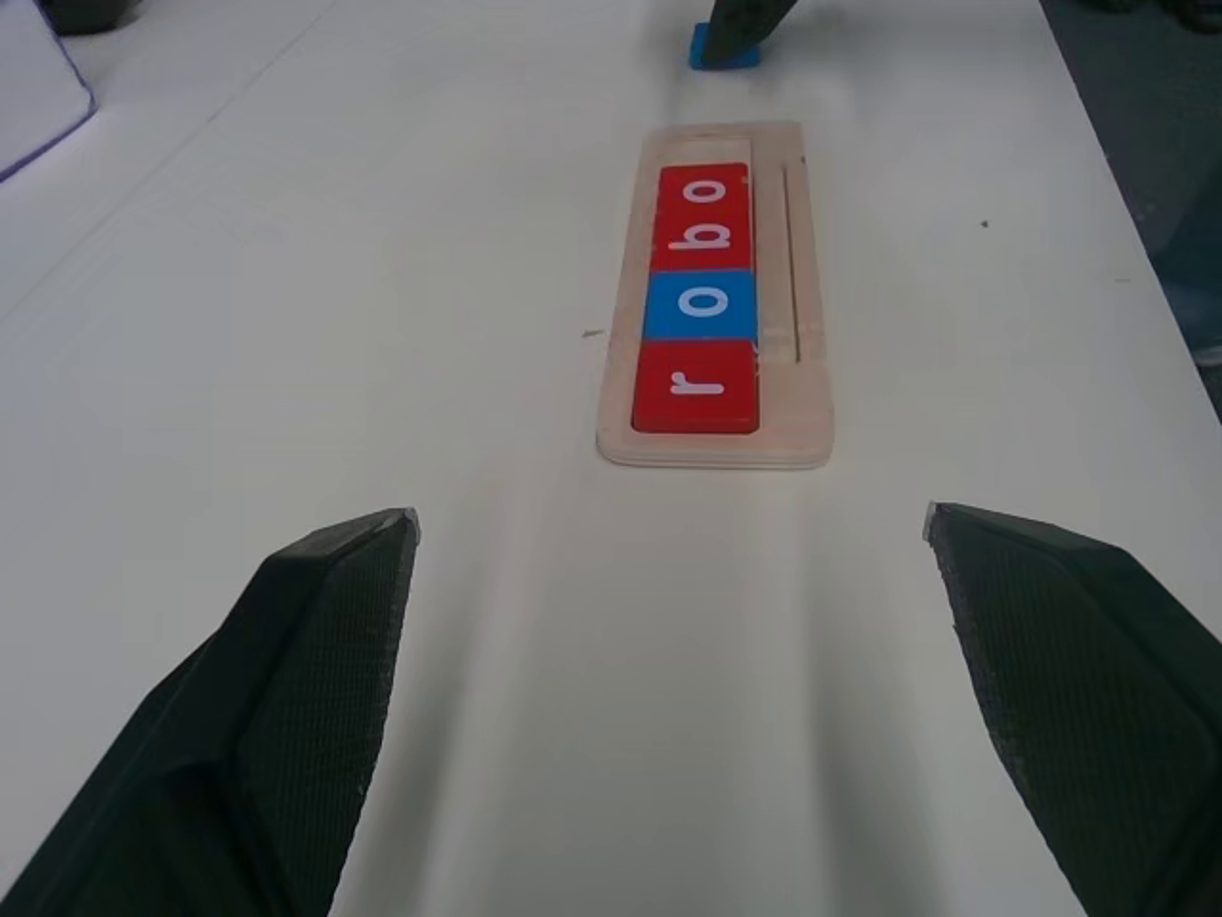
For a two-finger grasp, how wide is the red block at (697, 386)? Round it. 3 cm
